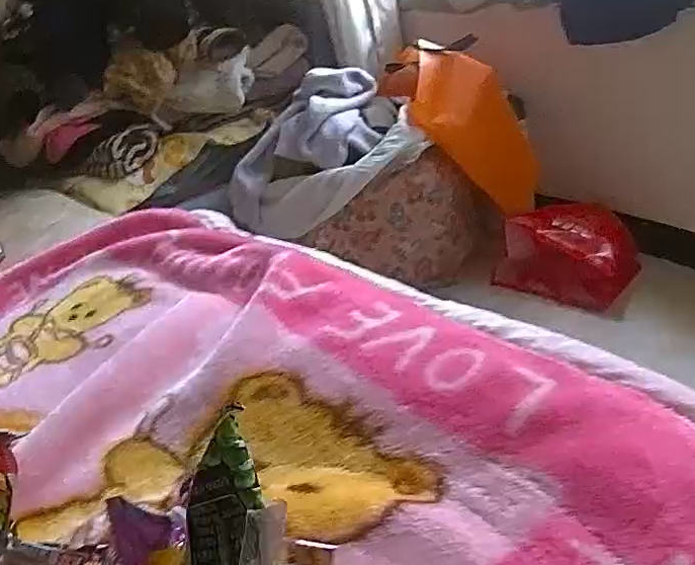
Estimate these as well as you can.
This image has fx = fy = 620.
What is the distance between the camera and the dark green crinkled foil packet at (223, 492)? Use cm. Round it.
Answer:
Roughly 13 cm from the viewpoint.
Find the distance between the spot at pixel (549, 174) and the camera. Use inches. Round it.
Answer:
Its depth is about 64 in.
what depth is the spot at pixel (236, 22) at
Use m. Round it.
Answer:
Maybe 1.69 m.
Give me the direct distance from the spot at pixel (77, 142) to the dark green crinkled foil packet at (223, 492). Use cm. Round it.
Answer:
Somewhere around 168 cm.
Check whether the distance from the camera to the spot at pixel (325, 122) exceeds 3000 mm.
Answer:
No
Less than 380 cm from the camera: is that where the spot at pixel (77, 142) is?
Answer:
Yes
